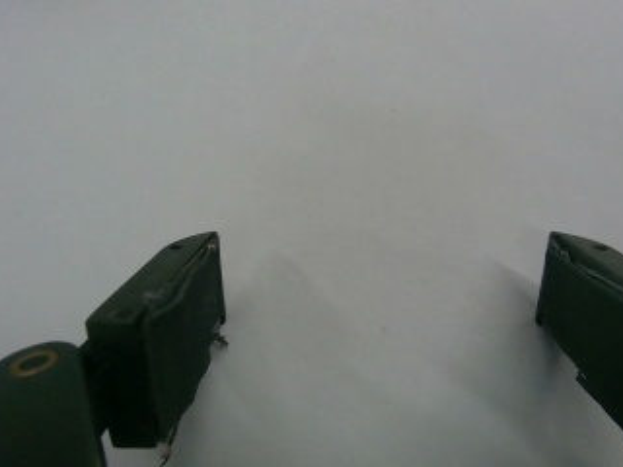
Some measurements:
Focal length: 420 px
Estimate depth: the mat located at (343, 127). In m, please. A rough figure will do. ~0.14 metres
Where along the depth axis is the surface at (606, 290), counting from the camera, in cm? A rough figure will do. ~7 centimetres
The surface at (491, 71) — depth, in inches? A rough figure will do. ~6 inches
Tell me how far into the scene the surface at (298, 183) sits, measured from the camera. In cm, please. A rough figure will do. ~13 centimetres
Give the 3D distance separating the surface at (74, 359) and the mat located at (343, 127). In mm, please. ~101 millimetres
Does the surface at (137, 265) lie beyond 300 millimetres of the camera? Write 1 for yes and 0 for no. 0
